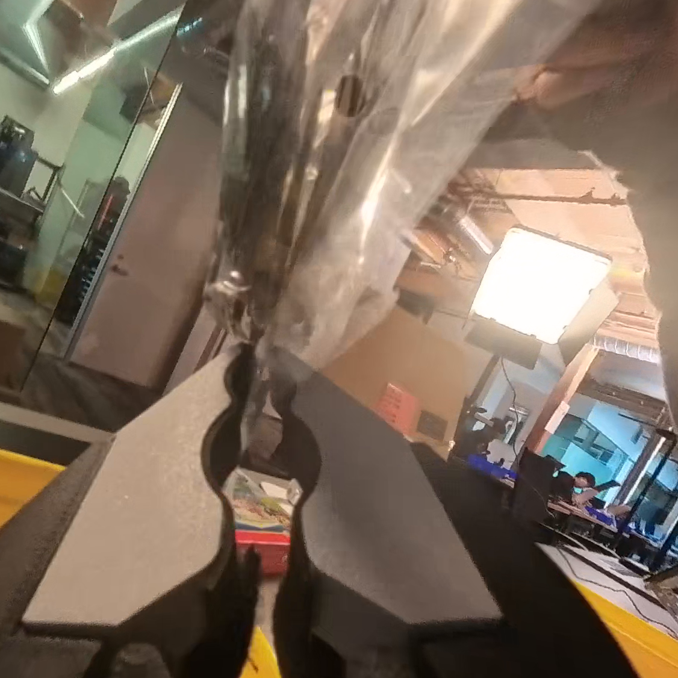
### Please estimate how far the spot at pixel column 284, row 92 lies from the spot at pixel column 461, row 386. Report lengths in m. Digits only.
0.86

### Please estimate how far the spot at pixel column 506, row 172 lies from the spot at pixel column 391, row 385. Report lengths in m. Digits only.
4.20

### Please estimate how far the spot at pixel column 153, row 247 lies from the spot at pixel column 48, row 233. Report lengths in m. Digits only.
1.02

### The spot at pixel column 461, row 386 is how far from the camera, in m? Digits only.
0.92

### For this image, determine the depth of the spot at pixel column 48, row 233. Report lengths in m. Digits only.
4.18

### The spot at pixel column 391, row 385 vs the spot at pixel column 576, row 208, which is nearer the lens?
spot at pixel column 391, row 385

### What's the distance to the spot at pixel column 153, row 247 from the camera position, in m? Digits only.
4.15

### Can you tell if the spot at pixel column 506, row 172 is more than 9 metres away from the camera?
no

